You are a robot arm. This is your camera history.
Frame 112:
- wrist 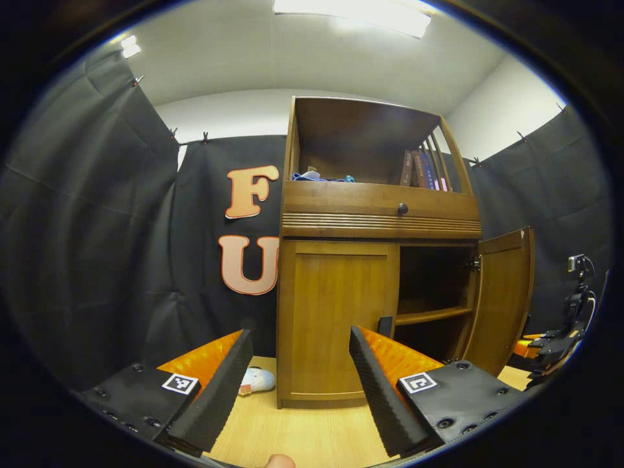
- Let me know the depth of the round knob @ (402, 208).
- Roughly 450mm.
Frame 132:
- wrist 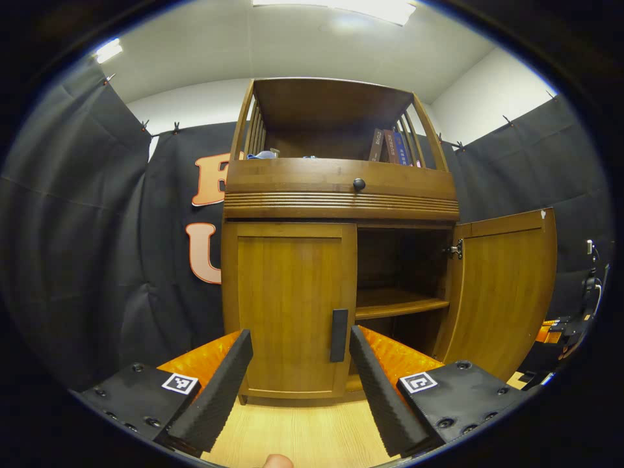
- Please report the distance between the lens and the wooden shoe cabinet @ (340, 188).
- Roughly 415mm.
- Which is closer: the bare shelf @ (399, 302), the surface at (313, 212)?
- The surface at (313, 212).
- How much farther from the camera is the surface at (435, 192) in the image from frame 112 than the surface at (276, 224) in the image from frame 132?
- 78mm.
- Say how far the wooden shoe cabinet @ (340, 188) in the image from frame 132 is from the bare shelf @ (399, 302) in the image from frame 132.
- Roughly 362mm.
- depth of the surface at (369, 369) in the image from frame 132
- Roughly 90mm.
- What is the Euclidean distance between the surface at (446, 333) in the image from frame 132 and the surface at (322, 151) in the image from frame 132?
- Roughly 896mm.
